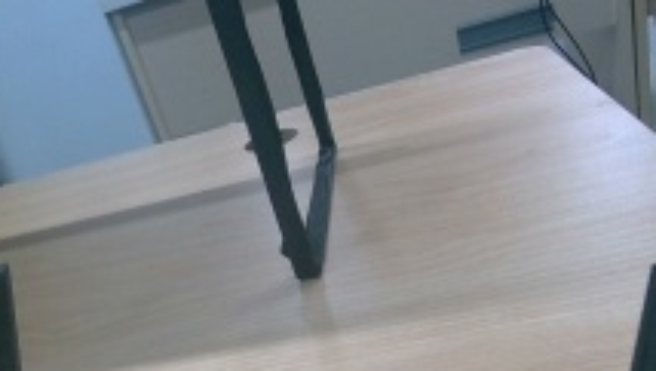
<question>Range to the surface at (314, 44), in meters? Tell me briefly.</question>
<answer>The camera is separated from the surface at (314, 44) by 1.730 meters.</answer>
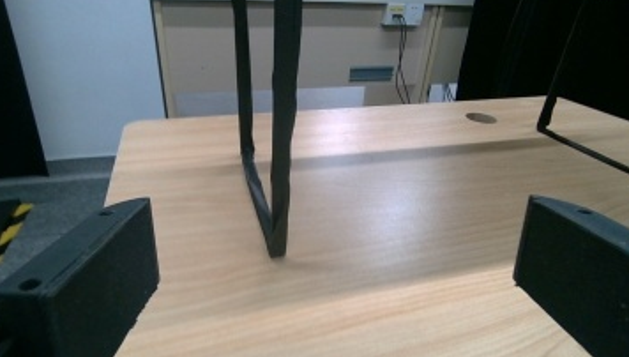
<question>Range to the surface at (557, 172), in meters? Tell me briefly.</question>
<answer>The camera is separated from the surface at (557, 172) by 0.508 meters.</answer>
